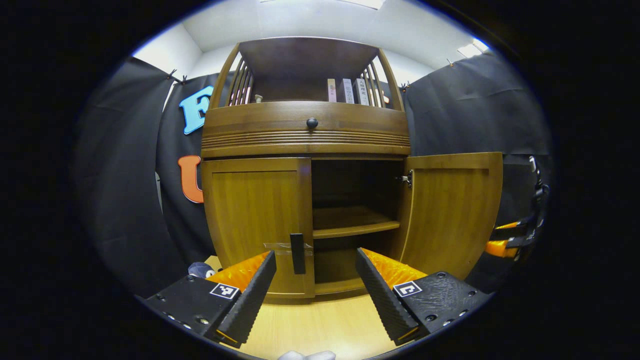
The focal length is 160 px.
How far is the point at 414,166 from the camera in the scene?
14.08 inches

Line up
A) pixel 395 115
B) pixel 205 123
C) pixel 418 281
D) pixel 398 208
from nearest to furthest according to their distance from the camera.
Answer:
pixel 418 281 → pixel 205 123 → pixel 395 115 → pixel 398 208

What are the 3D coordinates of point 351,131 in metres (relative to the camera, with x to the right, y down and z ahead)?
(0.079, -0.139, 0.361)

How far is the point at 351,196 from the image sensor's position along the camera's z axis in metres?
0.733

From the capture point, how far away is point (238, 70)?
393 millimetres

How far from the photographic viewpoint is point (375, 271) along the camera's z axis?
9.7cm

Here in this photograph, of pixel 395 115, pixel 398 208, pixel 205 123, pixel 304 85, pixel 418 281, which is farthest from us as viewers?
pixel 304 85

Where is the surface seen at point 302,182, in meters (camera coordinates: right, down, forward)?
(-0.034, 0.002, 0.351)

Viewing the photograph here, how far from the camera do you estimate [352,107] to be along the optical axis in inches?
14.18

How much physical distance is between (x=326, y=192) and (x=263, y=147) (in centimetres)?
43.9

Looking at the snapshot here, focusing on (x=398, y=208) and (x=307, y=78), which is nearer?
(x=398, y=208)

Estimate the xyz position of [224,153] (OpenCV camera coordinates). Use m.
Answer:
(-0.214, -0.073, 0.315)

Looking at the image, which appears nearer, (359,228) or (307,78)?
(359,228)

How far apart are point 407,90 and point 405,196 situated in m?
1.207

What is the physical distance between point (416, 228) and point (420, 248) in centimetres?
6.3

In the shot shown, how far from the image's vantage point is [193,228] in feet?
2.237

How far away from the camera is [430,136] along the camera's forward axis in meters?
0.889

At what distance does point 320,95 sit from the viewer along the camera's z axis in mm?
688

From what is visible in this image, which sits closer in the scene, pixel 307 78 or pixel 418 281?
pixel 418 281

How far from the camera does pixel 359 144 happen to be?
0.363 meters

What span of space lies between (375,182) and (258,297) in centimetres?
58.3

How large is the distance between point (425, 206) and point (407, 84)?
52.77 inches

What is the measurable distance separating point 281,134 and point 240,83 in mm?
401
